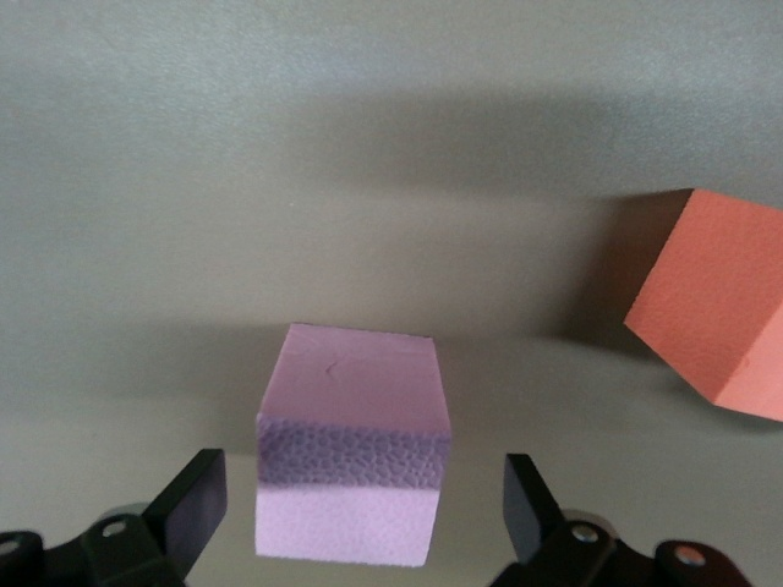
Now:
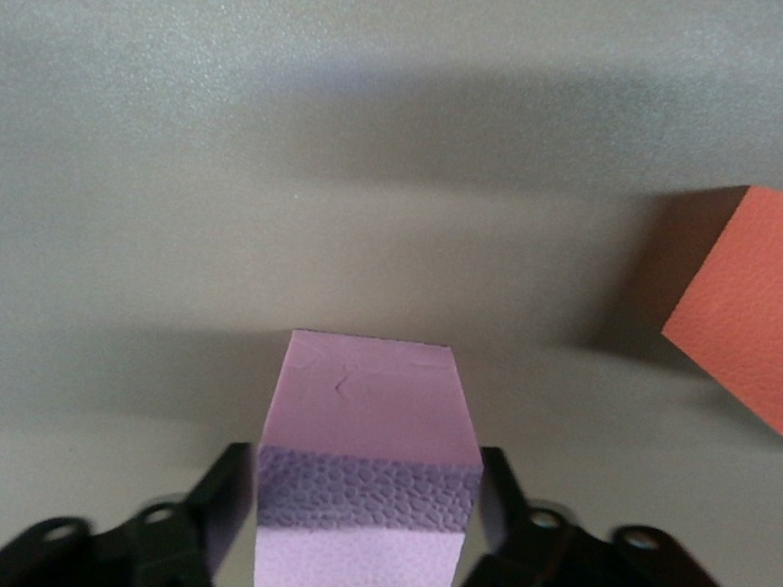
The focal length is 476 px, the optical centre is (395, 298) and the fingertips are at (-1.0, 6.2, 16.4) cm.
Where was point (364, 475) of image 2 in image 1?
[348, 442]
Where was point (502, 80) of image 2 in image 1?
[468, 100]
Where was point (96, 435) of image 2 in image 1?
[116, 421]
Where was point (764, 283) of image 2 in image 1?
[703, 274]
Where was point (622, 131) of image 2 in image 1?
[576, 142]
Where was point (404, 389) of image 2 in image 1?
[387, 372]
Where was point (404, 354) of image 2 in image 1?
[389, 343]
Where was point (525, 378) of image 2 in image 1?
[502, 366]
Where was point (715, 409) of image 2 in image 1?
[679, 394]
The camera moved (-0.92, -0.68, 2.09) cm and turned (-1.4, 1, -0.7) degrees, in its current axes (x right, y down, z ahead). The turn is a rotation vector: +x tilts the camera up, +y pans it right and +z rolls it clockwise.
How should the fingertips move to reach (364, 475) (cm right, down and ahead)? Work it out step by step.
Match in image 1: (348, 442)
Lens distortion: small
With the camera's turn undone = (348, 442) rotated by (1.4, -1, 0.7) degrees = (338, 429)
Disparity in y = 429 - 475 = -46 px
Pixels from centre = 429 - 298 = 131 px
Depth = (focal length * move down - pixels from centre * move ahead) / disparity = (476 * (-0.68) - 131 * 2.09) / (-46) = (-323.68 - 273.79) / (-46) = -597.47 / (-46) = 13.0 cm
Right of the camera = (x - centre x) * depth / focal length = (364 - 395) * 13.0 / 476 = -0.8 cm
Down from the camera = (y - centre y) * depth / focal length = (475 - 298) * 13.0 / 476 = 4.8 cm
Offset = (right, down, depth) - fingertips = (-0.8, 4.8, 13.0) - (-1.0, 6.2, 16.4) = (0.2, -1.4, -3.4) cm
Between the fingers? maybe
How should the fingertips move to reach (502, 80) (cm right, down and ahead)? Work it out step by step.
Match in image 1: (468, 100)
Lens distortion: small
With the camera's turn undone = (468, 100) rotated by (1.4, -1, 0.7) degrees = (463, 88)
Disparity in x = 463 - 502 = -39 px
Pixels from centre = 463 - 395 = 68 px
Depth = (focal length * move right - pixels from centre * move ahead) / disparity = (476 * (-0.92) - 68 * 2.09) / (-39) = (-437.92 - 142.12) / (-39) = -580.04 / (-39) = 14.9 cm
Right of the camera = (x - centre x) * depth / focal length = (502 - 395) * 14.9 / 476 = 3.3 cm
Down from the camera = (y - centre y) * depth / focal length = (80 - 298) * 14.9 / 476 = -6.8 cm
Offset = (right, down, depth) - fingertips = (3.3, -6.8, 14.9) - (-1.0, 6.2, 16.4) = (4.3, -13.0, -1.5) cm
Between the fingers? no
